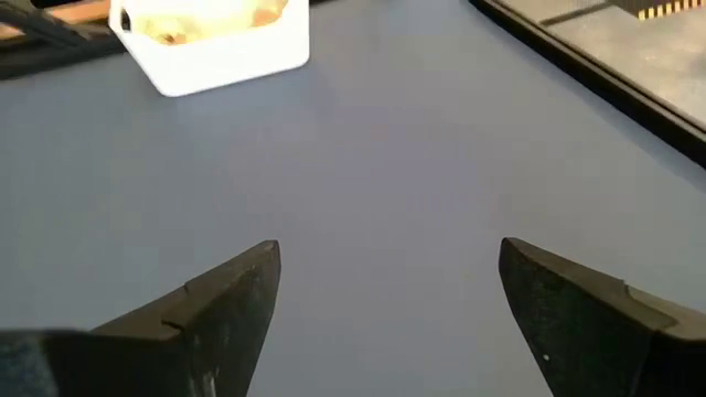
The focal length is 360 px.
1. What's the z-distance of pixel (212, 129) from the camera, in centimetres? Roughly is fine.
The depth is 37 centimetres.
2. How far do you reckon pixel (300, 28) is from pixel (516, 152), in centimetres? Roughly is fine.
It's about 26 centimetres.
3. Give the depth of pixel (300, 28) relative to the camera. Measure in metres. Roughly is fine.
Roughly 0.38 metres.
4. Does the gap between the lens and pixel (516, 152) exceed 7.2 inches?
Yes.
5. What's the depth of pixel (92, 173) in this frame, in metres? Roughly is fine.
It's about 0.34 metres away.
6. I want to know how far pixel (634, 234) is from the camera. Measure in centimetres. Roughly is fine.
Looks like 27 centimetres.
